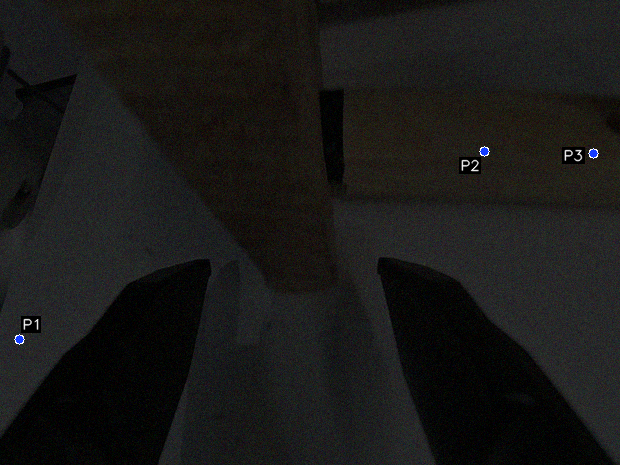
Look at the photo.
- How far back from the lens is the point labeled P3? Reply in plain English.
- The depth of the point labeled P3 is 97 mm.
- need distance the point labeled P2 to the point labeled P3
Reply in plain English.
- Taking depth into account, the point labeled P2 and the point labeled P3 are 35 mm apart.
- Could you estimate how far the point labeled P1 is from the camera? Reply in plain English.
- From the viewpoint of this photo, the point labeled P1 is 116 mm away.
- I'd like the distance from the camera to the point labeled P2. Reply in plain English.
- The camera sees the point labeled P2 at a depth of 101 mm.
